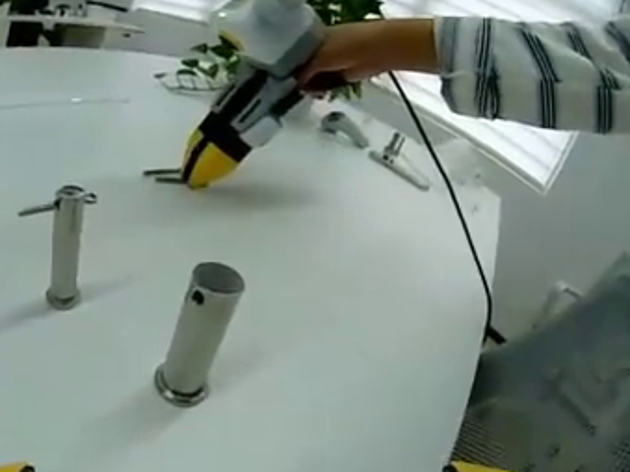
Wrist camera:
Input: Compute the depth of the spot at 78,28 in camera coordinates.
Output: That's 105.3 in.
Input: I'm trying to tell which is farther from the camera, the spot at 560,313 or the spot at 233,56.
Output: The spot at 233,56, it's more distant.
Input: Work out how much farther the spot at 244,67 lies from the camera than the spot at 90,422 does.
Output: 8.7 in, approximately.
Input: Compute the norm of the vector from the spot at 560,313 to the spot at 78,28.
Output: Just about 148.4 in.
